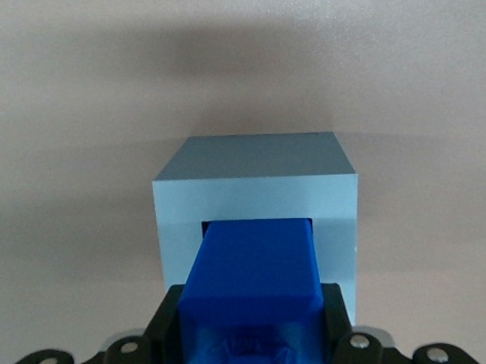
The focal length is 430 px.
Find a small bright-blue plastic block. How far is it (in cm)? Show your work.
Location: (251, 304)
Edges: (181, 315), (321, 315)
Size in the image = 321 - 181 = 140 px
Actual size ≈ 4.0 cm
Depth = focal length * actual size / size in the image = 430 * 4.0 / 140 = 12.3 cm
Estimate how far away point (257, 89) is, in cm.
24.7
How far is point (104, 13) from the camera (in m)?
0.23
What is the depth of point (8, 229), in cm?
26.7
